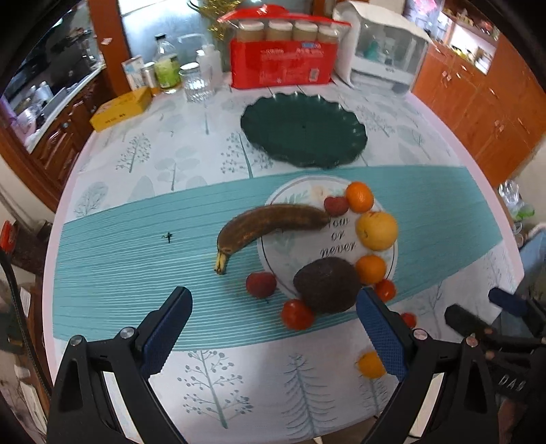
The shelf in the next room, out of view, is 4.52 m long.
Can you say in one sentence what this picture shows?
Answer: My black gripper is near a kitchen table with a patterned cloth, where fruit-like items lie on and around a plate.
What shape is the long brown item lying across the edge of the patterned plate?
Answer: Long and curved
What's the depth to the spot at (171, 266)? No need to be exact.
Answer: 0.25 meters
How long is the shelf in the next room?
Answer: 4.52 m
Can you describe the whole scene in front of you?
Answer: I see a table covered with a blue and white leaf-patterned cloth, with a patterned plate and small red, orange and brown fruit-like items on it. Farther back there is a dark oval dish, with jars, a bottle and a red container behind it. Small warm lights glow in the background, and parts of my black gripper show at the bottom and right.
